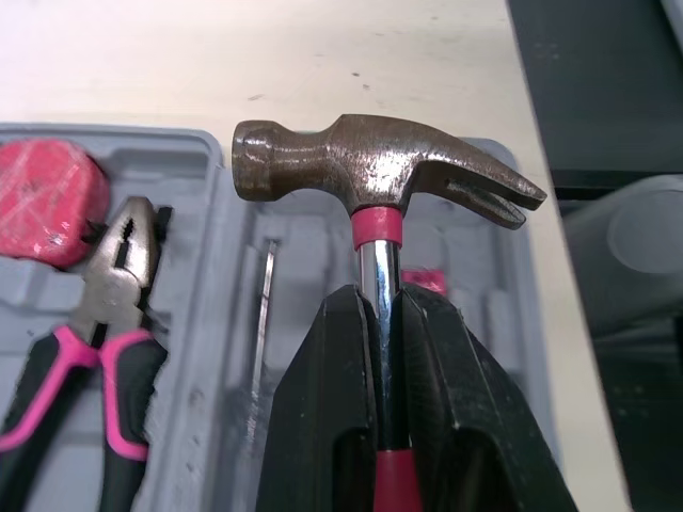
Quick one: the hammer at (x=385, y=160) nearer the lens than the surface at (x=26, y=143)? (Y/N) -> Y
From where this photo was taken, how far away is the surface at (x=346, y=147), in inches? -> 4.1 in
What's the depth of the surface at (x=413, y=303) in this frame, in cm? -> 8.5 cm
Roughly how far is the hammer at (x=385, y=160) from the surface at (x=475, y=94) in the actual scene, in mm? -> 155 mm
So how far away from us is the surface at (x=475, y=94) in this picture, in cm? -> 22.9 cm
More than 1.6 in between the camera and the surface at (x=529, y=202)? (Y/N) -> Y
